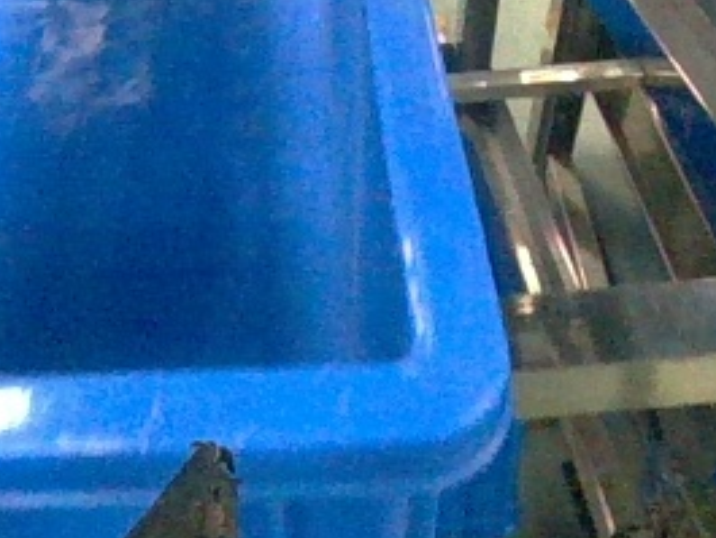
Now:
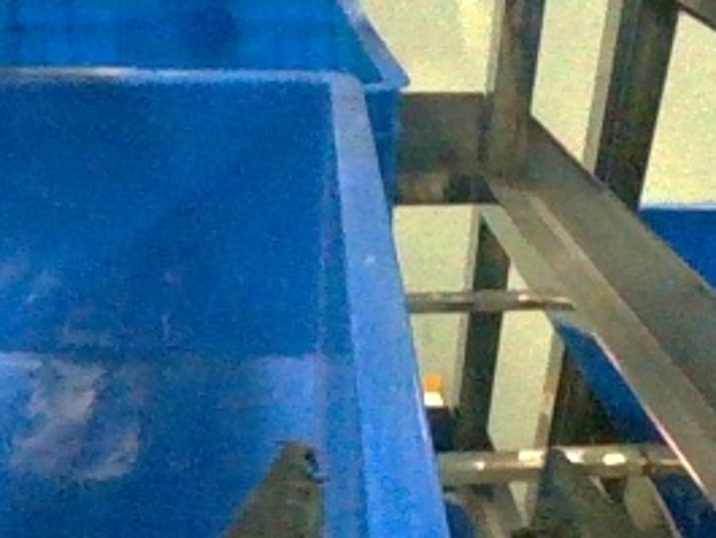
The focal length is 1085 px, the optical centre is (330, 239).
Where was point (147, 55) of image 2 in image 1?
out of view
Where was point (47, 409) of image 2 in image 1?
[59, 45]
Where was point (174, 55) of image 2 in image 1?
out of view
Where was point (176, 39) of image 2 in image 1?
out of view
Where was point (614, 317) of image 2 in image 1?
out of view
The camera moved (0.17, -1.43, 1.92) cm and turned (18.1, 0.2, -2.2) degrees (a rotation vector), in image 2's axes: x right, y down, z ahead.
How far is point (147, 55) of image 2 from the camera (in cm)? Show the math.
Same point in image 1: out of view, so can't triangulate
Estimated depth ~ 101.9 cm
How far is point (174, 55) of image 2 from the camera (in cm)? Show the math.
Same point in image 1: out of view, so can't triangulate
Estimated depth ~ 101.4 cm
